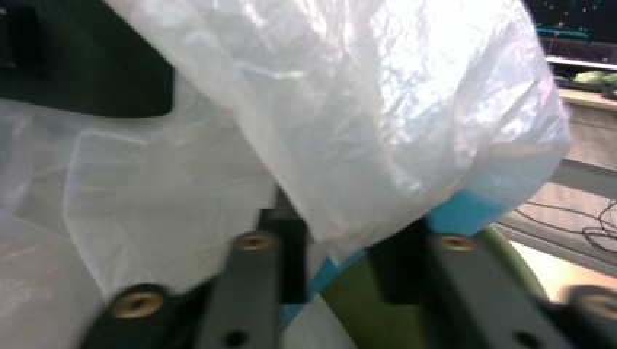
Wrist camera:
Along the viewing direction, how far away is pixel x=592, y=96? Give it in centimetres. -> 121.5 centimetres
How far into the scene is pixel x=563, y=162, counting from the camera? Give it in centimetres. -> 155.0 centimetres
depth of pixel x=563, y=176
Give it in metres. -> 1.566 metres
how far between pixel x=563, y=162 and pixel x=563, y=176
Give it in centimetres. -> 7.5 centimetres
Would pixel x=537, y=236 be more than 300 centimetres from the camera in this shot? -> no
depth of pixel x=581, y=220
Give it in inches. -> 69.7 inches
